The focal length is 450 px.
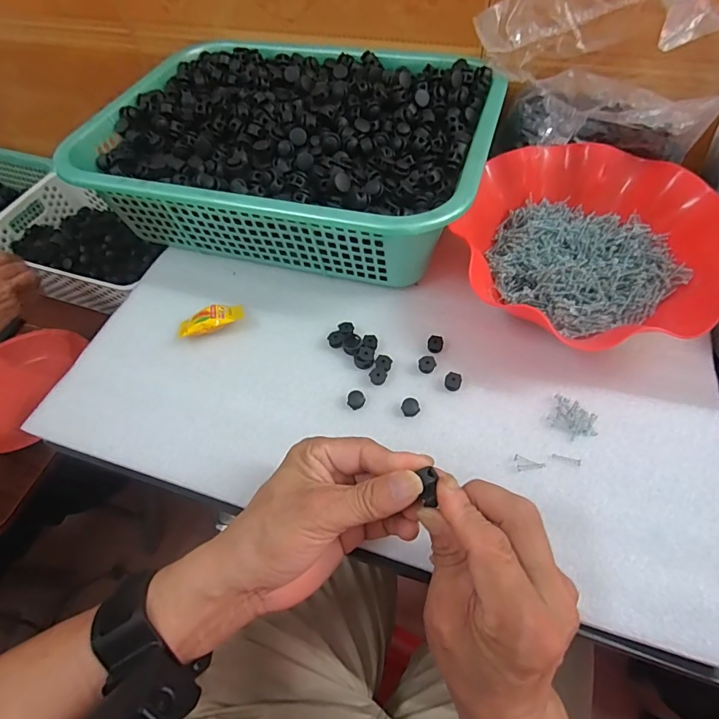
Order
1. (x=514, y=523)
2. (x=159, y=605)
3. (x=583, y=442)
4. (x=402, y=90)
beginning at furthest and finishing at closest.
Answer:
(x=402, y=90) > (x=583, y=442) > (x=159, y=605) > (x=514, y=523)

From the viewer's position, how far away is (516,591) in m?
0.204

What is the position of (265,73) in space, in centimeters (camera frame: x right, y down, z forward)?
(-10.5, -32.1, 50.0)

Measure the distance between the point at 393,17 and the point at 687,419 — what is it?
489 mm

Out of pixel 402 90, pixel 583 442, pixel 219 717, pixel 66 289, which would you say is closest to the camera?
pixel 583 442

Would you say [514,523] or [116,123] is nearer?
[514,523]

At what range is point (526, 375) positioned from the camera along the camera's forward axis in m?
0.364

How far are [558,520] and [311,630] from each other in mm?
269

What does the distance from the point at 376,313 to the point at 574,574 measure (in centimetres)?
25.0

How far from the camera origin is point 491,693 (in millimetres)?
210

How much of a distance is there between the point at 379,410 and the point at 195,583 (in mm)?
174

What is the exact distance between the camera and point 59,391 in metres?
0.385

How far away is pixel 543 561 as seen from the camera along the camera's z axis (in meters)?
0.217

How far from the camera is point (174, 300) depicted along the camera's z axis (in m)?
0.431

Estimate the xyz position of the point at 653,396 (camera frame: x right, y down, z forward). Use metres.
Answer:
(0.227, 0.028, 0.345)

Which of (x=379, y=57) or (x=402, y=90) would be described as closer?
(x=402, y=90)

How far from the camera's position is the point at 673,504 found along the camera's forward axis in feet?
0.973

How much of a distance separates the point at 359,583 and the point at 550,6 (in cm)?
60.1

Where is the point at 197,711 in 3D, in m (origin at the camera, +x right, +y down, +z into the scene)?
(-0.137, 0.297, 0.377)

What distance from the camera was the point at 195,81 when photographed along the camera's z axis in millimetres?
503

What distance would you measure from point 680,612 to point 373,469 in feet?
0.653

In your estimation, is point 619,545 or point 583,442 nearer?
point 619,545

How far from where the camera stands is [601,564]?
28.3 centimetres
